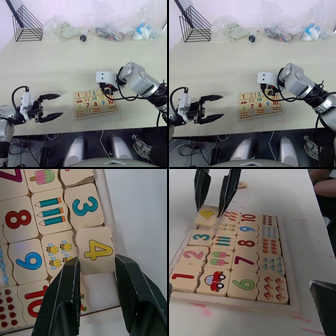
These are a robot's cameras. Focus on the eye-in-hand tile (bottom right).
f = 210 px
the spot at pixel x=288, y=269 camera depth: 9 in
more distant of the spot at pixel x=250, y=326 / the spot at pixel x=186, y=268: The spot at pixel x=186, y=268
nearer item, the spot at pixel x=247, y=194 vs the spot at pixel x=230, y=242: The spot at pixel x=230, y=242
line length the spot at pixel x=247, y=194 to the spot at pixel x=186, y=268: 10 in
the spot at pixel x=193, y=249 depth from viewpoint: 9 in
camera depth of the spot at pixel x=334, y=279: 9 in
